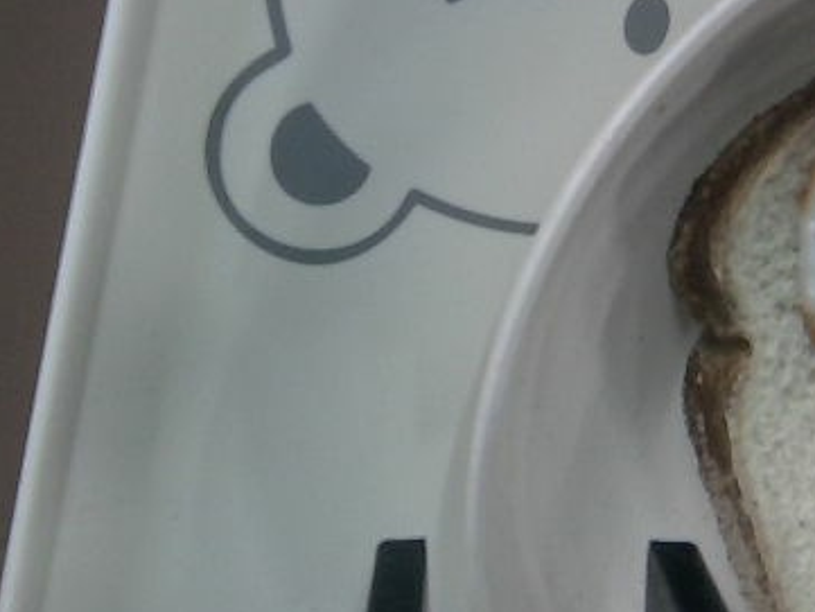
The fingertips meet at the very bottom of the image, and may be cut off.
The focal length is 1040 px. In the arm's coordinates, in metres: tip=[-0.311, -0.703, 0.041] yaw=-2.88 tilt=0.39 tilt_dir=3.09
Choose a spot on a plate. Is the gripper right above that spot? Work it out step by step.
Plate: pixel (581, 459)
Going straight down, the gripper lands at: (477, 534)
Gap right in the picture: about 0.020 m
Gap up in the picture: about 0.010 m
Picture right, in the arm's axes = (cos(yaw), sin(yaw)) = (cos(-2.88), sin(-2.88)) = (-0.966, -0.259)
Picture up, in the arm's axes = (-sin(yaw), cos(yaw)) = (0.259, -0.966)
Move = gap right * picture right + gap up * picture up = 0.020 * (-0.966, -0.259) + 0.010 * (0.259, -0.966) = (-0.017, -0.015) m
New position = tip + move = (-0.311, -0.703) + (-0.017, -0.015) = (-0.328, -0.718) m
Length of the move = sqrt((-0.017)^2 + (-0.015)^2) = 0.023 m
Lined up (within 0.02 m)? 0.023 >= 0.02, so no
